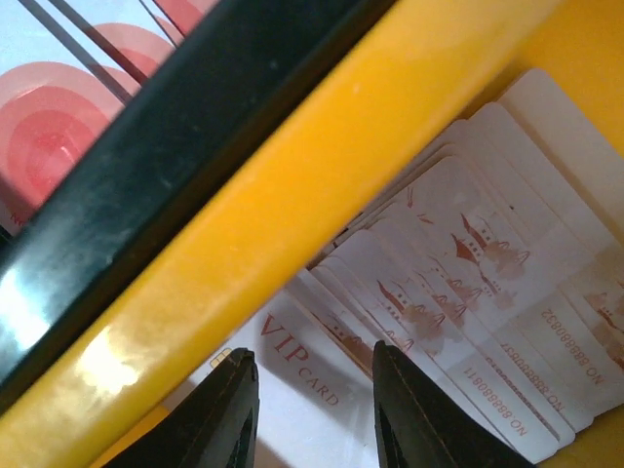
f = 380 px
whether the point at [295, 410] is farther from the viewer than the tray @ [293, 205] yes
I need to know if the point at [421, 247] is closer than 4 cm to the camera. no
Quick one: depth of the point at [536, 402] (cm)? 10.6 cm
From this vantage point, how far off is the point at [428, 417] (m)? 0.060 m
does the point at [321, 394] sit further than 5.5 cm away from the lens yes
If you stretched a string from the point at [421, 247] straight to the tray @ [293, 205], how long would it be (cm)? 6.6 cm
